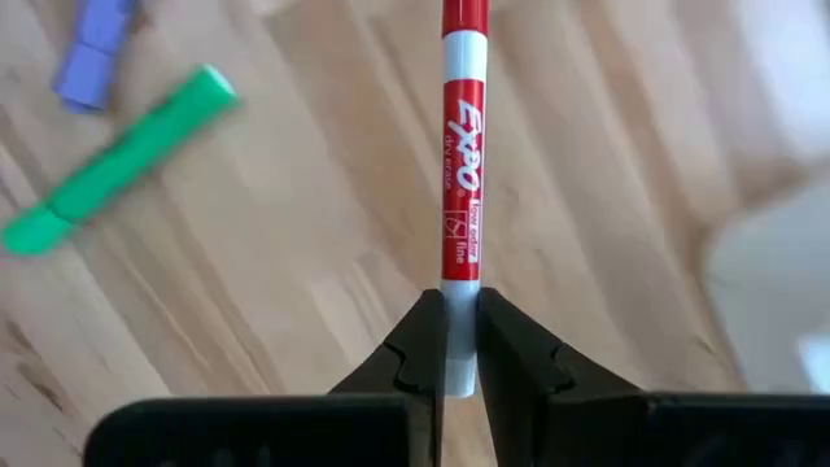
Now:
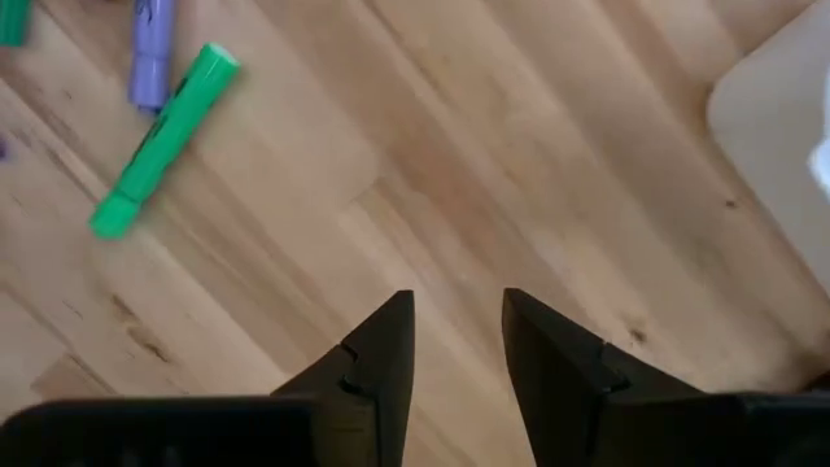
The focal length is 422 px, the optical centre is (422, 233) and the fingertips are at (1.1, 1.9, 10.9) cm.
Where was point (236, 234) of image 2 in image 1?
[185, 279]
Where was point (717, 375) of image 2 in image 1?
out of view
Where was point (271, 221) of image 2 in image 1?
[231, 273]
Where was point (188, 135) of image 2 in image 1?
[155, 160]
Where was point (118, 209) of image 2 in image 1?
[45, 224]
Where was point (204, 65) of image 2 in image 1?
[195, 89]
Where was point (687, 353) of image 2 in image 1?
out of view
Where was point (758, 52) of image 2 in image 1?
[761, 212]
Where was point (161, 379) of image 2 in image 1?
[50, 429]
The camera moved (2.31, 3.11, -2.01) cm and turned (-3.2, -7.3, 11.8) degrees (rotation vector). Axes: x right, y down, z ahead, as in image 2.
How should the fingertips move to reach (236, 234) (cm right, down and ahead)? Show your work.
Same point in image 1: (185, 279)
Lens distortion: small
Corrected for the turn = (185, 279) rotated by (3.2, 7.3, -11.8) degrees = (263, 292)
Disparity in y = 292 - 234 = 58 px
Pixels from centre = 292 - 233 = 59 px
Depth = (focal length · move down - pixels from centre · move ahead) / disparity = (422 · 3.11 - 59 · (-2.01)) / 58 = (1312.42 - (-118.59)) / 58 = 1431.01 / 58 = 24.7 cm
Right of the camera = (x - centre x) · depth / focal length = (236 - 422) · 24.7 / 422 = -10.9 cm
Down from the camera = (y - centre y) · depth / focal length = (234 - 233) · 24.7 / 422 = 0.1 cm
From the fingertips = (right, down, depth) - fingertips = (-10.9, 0.1, 24.7) - (1.1, 1.9, 10.9) = (-12.0, -1.8, 13.8) cm
Between the fingers? no
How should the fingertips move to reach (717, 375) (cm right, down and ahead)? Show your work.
Same point in image 1: out of view, so can't triangulate
Estimated depth ≈ 25.1 cm
Right of the camera ≈ 17.8 cm
Down from the camera ≈ 8.5 cm
From the fingertips = (right, down, depth) - fingertips = (17.8, 8.5, 25.1) - (1.1, 1.9, 10.9) = (16.7, 6.6, 14.2) cm
Between the fingers? no
